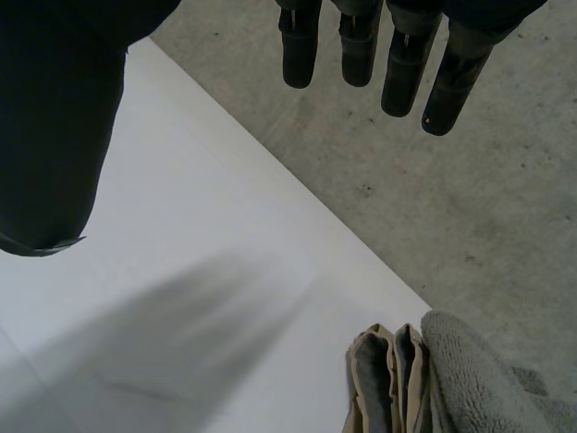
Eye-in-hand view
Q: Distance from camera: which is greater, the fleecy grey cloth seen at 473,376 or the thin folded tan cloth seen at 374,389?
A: The thin folded tan cloth.
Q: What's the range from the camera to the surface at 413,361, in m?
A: About 0.303 m.
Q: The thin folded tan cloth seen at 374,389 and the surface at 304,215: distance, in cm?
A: Around 30.2 cm.
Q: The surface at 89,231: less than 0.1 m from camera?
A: no
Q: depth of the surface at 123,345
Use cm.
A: Its depth is about 21.5 cm.
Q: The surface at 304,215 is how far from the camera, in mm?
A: The surface at 304,215 sits about 567 mm away.
